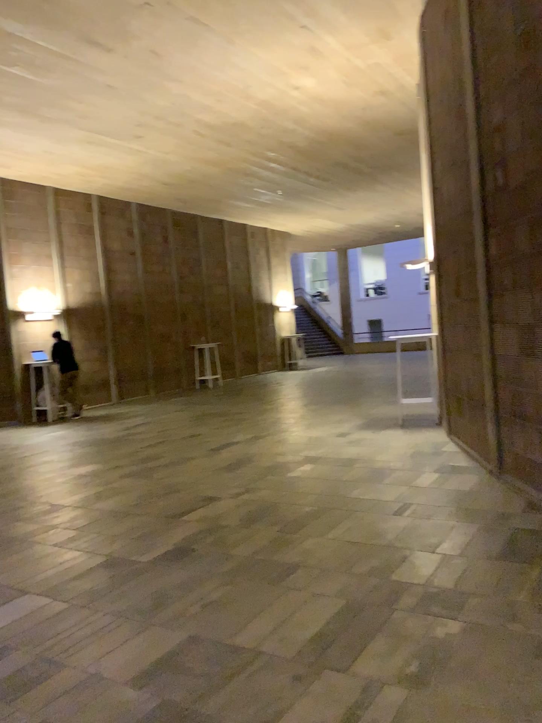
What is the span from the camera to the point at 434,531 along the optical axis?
3967mm

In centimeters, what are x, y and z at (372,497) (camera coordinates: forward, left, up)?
(482, -82, -115)

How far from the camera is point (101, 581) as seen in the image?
3584mm

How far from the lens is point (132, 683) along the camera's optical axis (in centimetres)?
252

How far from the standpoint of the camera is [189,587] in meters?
3.42

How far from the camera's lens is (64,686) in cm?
253

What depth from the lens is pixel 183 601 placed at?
128 inches

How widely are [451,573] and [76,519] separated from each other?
2960 millimetres

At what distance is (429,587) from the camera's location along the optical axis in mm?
3154

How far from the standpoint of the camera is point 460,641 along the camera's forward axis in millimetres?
2621

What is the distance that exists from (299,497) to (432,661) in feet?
8.28

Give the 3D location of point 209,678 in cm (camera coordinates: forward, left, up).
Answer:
(251, 25, -135)

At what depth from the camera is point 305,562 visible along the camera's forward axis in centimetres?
363

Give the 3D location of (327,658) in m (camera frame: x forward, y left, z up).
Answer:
(2.58, -0.25, -1.30)
